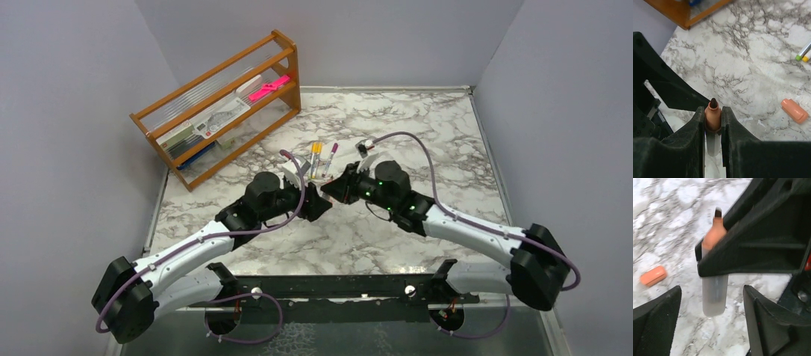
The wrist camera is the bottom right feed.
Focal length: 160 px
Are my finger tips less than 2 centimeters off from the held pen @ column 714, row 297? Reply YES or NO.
YES
